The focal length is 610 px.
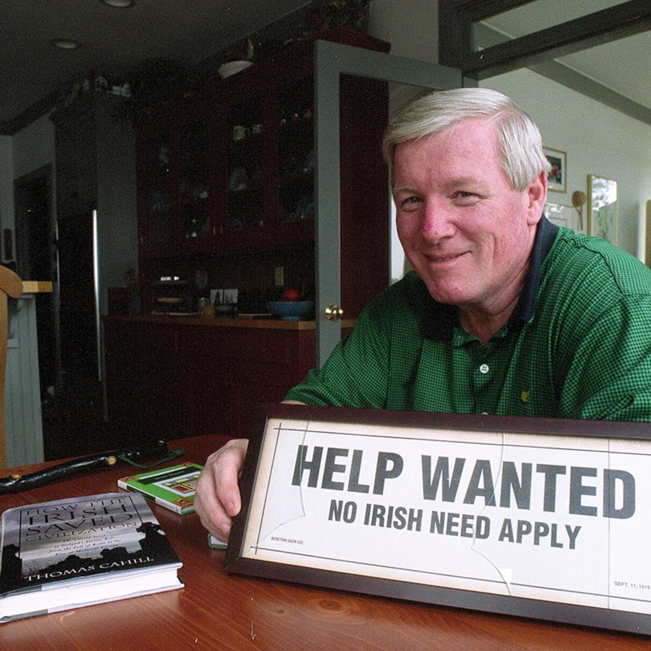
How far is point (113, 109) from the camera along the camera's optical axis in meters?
5.01

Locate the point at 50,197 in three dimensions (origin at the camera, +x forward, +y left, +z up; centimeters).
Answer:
(609, 276, 128)

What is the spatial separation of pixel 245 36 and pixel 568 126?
2538 mm

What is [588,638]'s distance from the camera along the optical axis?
0.50 meters

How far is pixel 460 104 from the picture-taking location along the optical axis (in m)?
0.90

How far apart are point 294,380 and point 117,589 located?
2.37 meters

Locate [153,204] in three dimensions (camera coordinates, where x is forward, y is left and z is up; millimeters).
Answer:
(4770, 1355, 954)

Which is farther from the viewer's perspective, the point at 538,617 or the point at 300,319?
the point at 300,319

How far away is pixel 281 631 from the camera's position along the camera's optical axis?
1.71ft

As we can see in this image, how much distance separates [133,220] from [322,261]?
316cm

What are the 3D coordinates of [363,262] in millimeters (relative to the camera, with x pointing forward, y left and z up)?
(3121, -194, 323)

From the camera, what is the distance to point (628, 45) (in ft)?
14.1

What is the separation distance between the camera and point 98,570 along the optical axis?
58 cm

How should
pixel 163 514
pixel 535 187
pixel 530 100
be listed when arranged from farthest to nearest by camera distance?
pixel 530 100 → pixel 535 187 → pixel 163 514

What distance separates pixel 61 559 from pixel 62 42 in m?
5.04

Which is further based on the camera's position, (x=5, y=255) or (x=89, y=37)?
(x=5, y=255)

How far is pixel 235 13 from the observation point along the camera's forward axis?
4.10 metres

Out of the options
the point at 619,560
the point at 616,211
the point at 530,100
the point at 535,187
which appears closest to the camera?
the point at 619,560

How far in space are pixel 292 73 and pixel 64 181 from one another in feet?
10.3

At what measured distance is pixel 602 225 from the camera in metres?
5.18

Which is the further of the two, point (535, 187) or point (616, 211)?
point (616, 211)

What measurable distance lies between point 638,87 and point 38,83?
17.5ft

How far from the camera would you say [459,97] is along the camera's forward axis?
35.8 inches
